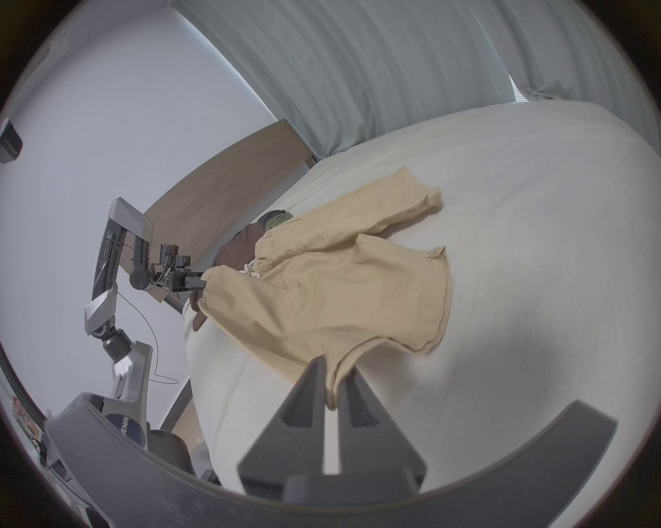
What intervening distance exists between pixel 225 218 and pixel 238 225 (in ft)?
0.301

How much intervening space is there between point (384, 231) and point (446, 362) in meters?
0.206

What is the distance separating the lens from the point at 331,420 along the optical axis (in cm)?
13.2

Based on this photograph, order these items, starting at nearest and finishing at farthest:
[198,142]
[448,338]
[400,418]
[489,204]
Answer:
[400,418], [448,338], [489,204], [198,142]

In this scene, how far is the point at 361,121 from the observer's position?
3.151ft

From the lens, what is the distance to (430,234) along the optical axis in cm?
21.7

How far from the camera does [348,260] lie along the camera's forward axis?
0.847 feet

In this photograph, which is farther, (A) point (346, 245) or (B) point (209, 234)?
(B) point (209, 234)

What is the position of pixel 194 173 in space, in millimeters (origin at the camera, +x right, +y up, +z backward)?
(-792, 538, -819)

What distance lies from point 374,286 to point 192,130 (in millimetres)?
1422

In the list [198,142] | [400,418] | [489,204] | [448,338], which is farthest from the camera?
[198,142]

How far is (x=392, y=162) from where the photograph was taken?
0.486 meters

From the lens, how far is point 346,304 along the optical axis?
201 millimetres

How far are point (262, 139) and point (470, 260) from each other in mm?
1428

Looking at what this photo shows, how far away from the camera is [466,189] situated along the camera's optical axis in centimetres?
22.9

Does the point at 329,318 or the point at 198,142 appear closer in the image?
the point at 329,318

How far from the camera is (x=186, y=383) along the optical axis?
2.609 ft

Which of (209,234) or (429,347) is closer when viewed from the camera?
(429,347)

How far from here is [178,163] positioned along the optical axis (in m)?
0.777

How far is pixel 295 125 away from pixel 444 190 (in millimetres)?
1409

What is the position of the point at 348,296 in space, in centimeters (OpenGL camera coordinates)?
(2.3, -3.7, -20.7)

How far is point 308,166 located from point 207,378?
150.8 centimetres

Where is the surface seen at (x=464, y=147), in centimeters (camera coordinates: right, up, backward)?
(33.7, 29.3, -32.8)
